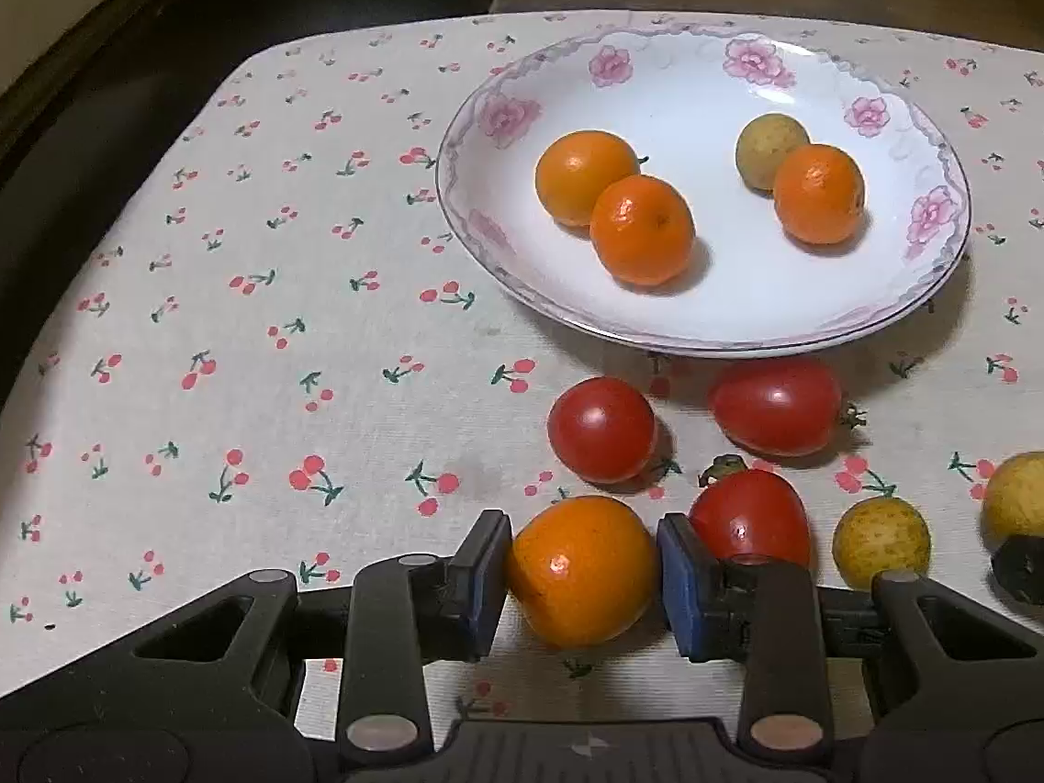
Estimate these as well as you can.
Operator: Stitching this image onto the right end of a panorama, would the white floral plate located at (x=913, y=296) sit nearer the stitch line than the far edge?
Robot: No.
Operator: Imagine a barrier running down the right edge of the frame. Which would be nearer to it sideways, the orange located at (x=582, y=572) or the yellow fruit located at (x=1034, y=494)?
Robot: The yellow fruit.
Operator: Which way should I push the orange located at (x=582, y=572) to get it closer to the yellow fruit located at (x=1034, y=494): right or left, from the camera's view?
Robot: Right.
